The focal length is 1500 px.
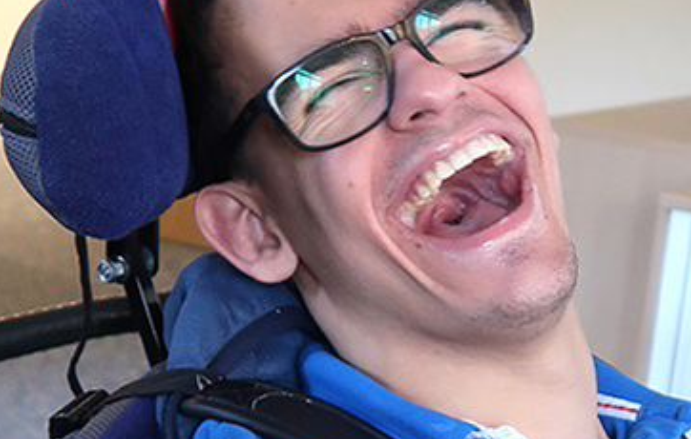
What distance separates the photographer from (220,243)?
46.9 inches

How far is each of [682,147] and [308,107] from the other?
2005 mm

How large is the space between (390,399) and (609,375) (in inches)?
12.2

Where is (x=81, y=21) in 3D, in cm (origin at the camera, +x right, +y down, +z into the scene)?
(-17, -13, 96)

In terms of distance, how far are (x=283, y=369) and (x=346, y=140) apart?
7.2 inches

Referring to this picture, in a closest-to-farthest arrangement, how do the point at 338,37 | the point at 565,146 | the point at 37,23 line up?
the point at 37,23 → the point at 338,37 → the point at 565,146

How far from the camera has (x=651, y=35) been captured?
477 centimetres

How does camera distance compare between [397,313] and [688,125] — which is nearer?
[397,313]

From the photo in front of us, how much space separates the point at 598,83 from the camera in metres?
4.92

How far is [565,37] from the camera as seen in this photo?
495cm

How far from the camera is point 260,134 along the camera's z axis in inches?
45.6

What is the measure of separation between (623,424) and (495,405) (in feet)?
0.57

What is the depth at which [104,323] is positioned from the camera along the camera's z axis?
1.30 m

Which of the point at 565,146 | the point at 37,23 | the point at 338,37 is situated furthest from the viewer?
the point at 565,146

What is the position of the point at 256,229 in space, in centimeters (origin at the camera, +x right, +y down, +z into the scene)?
(-7, 1, 119)

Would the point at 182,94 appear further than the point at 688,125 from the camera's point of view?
No

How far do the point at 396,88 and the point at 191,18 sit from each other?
180mm

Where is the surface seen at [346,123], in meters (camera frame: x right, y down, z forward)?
(0.00, -0.07, 1.12)

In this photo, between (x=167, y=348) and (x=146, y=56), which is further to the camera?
(x=167, y=348)

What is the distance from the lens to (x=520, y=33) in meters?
1.20

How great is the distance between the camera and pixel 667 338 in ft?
8.72

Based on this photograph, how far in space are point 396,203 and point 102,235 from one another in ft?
0.73

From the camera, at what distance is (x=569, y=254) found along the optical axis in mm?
1145
